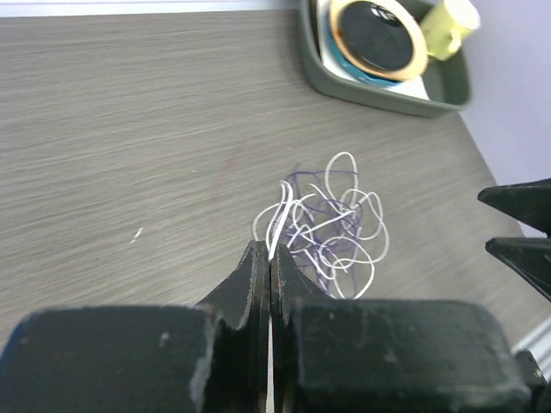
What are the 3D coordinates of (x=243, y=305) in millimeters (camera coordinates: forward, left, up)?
(78, 8, -22)

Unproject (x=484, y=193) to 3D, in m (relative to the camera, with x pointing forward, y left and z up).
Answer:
(0.312, -0.193, 0.014)

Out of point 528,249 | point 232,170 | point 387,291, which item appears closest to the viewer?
point 528,249

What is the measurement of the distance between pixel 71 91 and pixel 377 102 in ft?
1.537

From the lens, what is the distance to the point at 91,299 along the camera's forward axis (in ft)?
1.207

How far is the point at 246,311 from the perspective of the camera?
2.85 inches

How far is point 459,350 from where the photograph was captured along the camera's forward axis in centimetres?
3.1

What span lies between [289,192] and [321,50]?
260 millimetres

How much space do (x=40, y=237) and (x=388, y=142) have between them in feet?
1.771

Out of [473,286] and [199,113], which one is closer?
[199,113]

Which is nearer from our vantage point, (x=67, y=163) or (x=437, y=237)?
(x=67, y=163)

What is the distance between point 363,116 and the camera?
1.973ft

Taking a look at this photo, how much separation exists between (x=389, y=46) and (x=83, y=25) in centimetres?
48.1

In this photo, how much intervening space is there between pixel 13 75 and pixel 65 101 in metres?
0.064

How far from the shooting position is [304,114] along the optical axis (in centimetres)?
55.4

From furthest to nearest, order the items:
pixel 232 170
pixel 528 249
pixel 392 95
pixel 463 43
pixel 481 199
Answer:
1. pixel 463 43
2. pixel 392 95
3. pixel 232 170
4. pixel 481 199
5. pixel 528 249

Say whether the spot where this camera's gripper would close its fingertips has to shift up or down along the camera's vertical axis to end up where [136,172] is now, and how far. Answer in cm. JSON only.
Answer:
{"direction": "up", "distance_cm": 6.4}

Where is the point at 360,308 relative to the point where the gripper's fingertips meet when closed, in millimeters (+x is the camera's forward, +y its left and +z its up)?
(-115, -12, 8)

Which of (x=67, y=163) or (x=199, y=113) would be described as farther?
(x=199, y=113)

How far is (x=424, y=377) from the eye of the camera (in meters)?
0.030

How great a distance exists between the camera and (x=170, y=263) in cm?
41.0

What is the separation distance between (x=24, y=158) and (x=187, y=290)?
24.3cm

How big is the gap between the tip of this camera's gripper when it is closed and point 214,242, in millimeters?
299

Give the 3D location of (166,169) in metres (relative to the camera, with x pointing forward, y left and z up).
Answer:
(0.444, 0.144, 0.052)

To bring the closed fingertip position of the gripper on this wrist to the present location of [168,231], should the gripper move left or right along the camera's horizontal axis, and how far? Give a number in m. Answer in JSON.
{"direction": "left", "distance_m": 0.131}

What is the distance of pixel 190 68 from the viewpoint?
0.504 metres

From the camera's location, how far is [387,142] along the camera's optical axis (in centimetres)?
60.4
